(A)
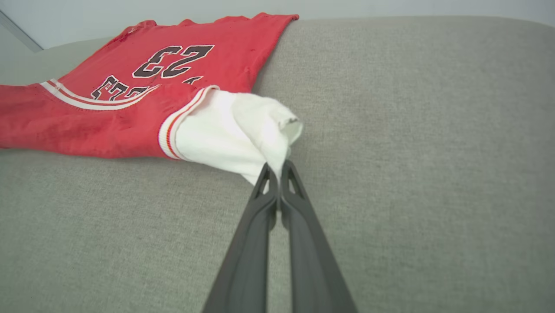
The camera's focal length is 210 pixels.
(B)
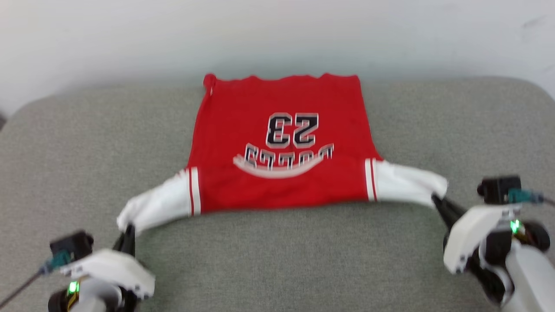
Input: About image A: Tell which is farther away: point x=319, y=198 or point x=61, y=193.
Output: point x=61, y=193
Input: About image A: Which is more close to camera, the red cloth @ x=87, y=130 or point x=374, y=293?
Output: point x=374, y=293
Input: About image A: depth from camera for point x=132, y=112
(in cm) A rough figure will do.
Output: 21
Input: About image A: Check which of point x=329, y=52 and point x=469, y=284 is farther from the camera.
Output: point x=329, y=52
